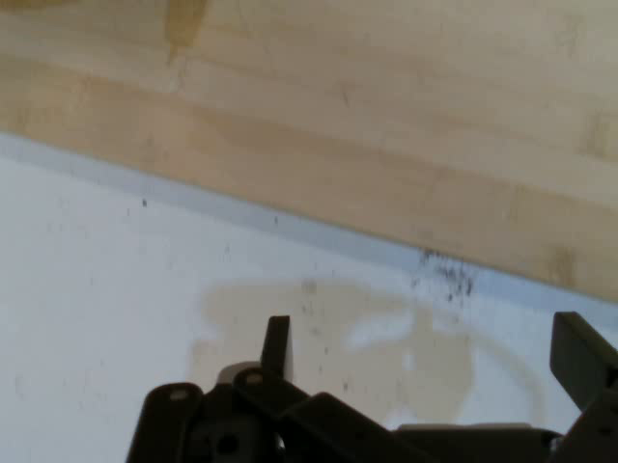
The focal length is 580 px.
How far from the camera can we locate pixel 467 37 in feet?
1.037

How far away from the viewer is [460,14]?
0.317 meters

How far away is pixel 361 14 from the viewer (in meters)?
0.325

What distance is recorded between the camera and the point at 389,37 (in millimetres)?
322

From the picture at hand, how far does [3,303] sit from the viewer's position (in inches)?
13.94

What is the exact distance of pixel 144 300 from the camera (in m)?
0.343

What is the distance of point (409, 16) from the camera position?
1.055 ft

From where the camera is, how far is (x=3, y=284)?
13.95 inches

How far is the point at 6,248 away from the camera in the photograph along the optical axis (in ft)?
1.164
